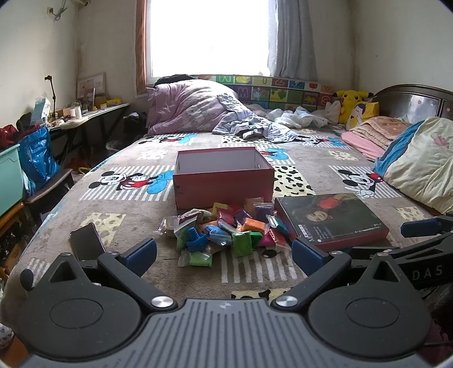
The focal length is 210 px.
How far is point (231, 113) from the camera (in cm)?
140.0
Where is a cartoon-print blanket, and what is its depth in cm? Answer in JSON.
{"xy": [141, 181], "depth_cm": 73.2}
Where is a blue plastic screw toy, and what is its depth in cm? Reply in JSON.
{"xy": [195, 241], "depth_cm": 40.9}
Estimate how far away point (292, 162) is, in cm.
90.1
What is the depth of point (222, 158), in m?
0.74
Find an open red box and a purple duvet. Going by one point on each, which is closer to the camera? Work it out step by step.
Open red box: at (224, 177), depth ≈ 55.2 cm
Purple duvet: at (187, 105), depth ≈ 140.1 cm
Comparison: 55.2 < 140.1
Answer: open red box
